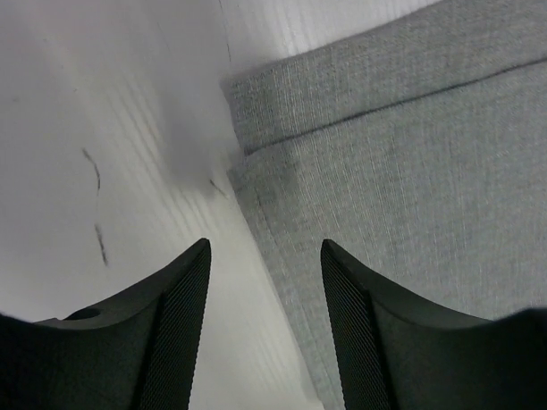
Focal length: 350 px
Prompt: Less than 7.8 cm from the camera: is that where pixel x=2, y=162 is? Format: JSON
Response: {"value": false}

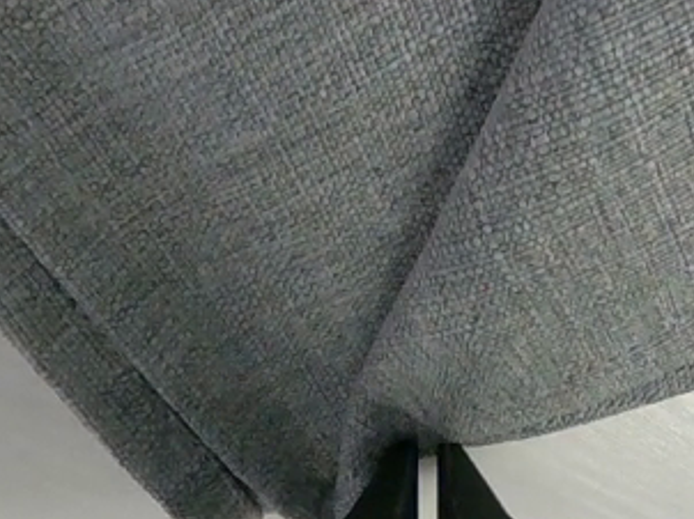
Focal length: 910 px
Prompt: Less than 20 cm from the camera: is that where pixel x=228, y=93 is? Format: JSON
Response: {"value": true}

